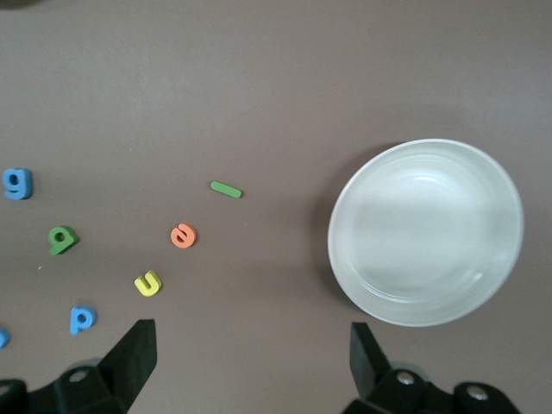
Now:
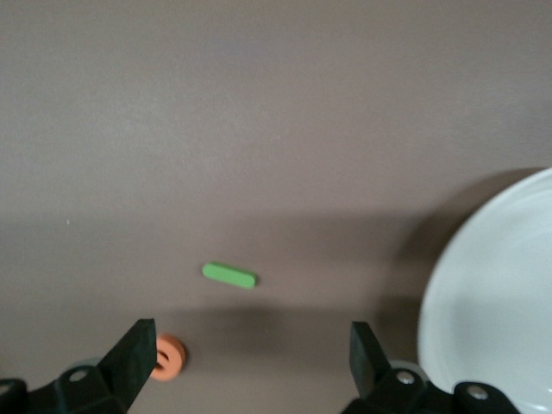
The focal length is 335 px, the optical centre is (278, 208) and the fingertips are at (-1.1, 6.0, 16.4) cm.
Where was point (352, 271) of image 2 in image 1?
[300, 190]
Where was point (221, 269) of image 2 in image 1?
[221, 185]
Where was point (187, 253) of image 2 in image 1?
[202, 174]
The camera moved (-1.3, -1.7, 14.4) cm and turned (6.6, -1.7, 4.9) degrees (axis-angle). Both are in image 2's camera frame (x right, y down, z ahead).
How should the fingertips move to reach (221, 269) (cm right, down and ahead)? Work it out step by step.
In image 1: (221, 185)
Lens distortion: small
Corrected for the turn = (221, 185) rotated by (-6.6, 1.7, -4.9) degrees = (231, 228)
Disparity in y = 228 − 269 = -41 px
Pixels from centre = 228 − 208 = 20 px
Depth = (focal length × move down − pixels from centre × move ahead) ÷ disparity = (335 × (-1.7) − 20 × 14.4) ÷ (-41) = (-569.5 − 288) ÷ (-41) = -857.5 ÷ (-41) = 20.9 cm
Right of the camera = (x − centre x) × depth ÷ focal length = (221 − 278) × 20.9 ÷ 335 = -3.6 cm
Down from the camera = (y − centre y) × depth ÷ focal length = (269 − 208) × 20.9 ÷ 335 = 3.8 cm
Offset = (right, down, depth) − fingertips = (-3.6, 3.8, 20.9) − (-1.1, 6.0, 16.4) = (-2.5, -2.2, 4.5) cm
Is that point where the fingertips would close? no
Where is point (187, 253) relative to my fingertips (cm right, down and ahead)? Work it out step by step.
In image 1: (202, 174)
Lens distortion: small
Corrected for the turn = (202, 174) rotated by (-6.6, 1.7, -4.9) degrees = (212, 219)
Disparity in y = 219 − 253 = -34 px
Pixels from centre = 219 − 208 = 11 px
Depth = (focal length × move down − pixels from centre × move ahead) ÷ disparity = (335 × (-1.7) − 11 × 14.4) ÷ (-34) = (-569.5 − 158.4) ÷ (-34) = -727.9 ÷ (-34) = 21.4 cm
Right of the camera = (x − centre x) × depth ÷ focal length = (187 − 278) × 21.4 ÷ 335 = -5.8 cm
Down from the camera = (y − centre y) × depth ÷ focal length = (253 − 208) × 21.4 ÷ 335 = 2.9 cm
Offset = (right, down, depth) − fingertips = (-5.8, 2.9, 21.4) − (-1.1, 6.0, 16.4) = (-4.7, -3.1, 5.0) cm
Is that point where the fingertips would close? no
